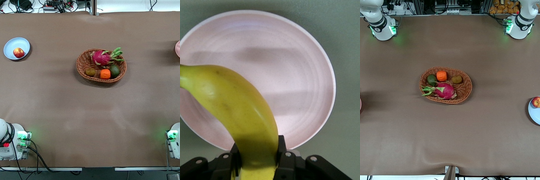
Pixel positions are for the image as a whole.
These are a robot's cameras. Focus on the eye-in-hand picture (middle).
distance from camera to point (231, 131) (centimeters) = 10.5
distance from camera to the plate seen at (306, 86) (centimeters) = 17.6
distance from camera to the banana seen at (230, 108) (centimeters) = 9.6
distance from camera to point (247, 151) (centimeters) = 11.3
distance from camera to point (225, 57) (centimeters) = 16.4
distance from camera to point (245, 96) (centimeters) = 9.8
